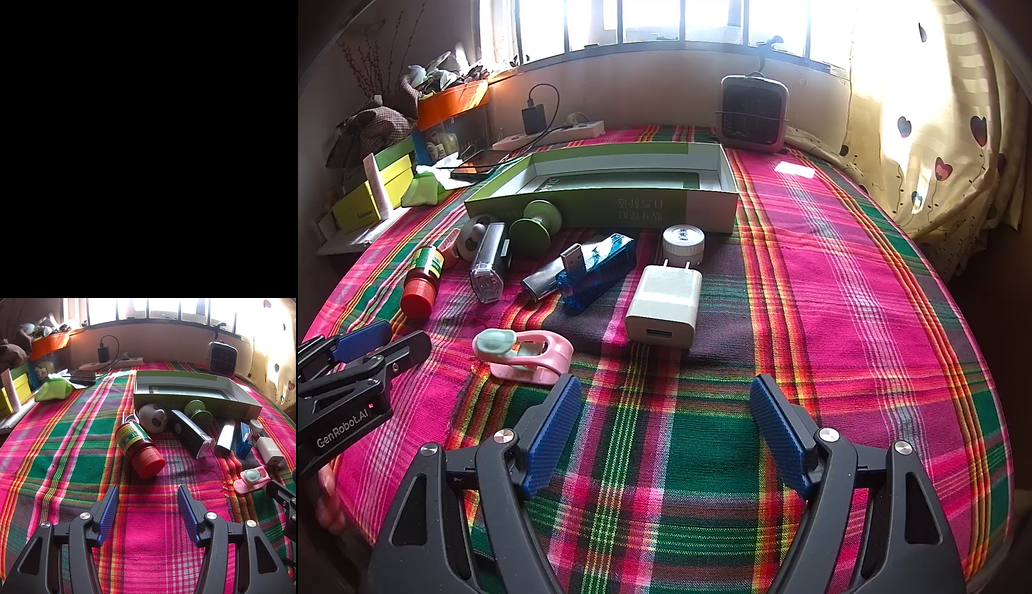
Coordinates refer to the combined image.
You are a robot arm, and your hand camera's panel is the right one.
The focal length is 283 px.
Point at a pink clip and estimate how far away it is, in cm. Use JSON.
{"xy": [528, 354], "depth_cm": 11.4}
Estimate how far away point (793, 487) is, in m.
0.062
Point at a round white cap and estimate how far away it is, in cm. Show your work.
Pixel: (683, 240)
Opposite edges: (661, 244), (704, 248)
Span in pixels = √((704 - 661)² + (248 - 244)²) = 43 px
True span ≈ 2.7 cm
Depth = focal length · true span / span in pixels = 283 · 2.7 / 43 = 17.8 cm
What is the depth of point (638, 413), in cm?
11.4
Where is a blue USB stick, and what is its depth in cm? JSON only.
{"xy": [596, 272], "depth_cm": 15.7}
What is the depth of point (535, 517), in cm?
7.9
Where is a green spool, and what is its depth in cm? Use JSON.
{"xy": [537, 228], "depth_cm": 17.7}
